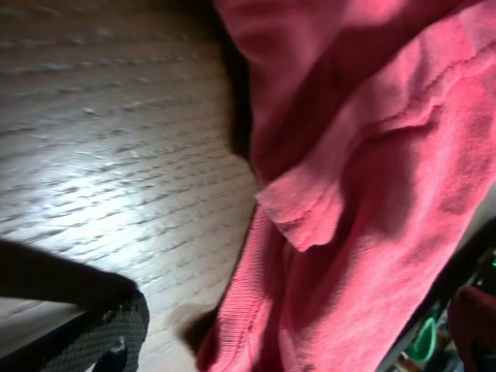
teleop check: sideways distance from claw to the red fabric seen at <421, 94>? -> 0.033 meters to the right.
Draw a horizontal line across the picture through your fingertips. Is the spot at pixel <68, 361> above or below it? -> Below.
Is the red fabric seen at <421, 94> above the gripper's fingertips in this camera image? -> Yes.
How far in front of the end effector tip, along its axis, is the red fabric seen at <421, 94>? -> 0.017 meters.
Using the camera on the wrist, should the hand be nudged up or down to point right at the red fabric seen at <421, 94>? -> Up.
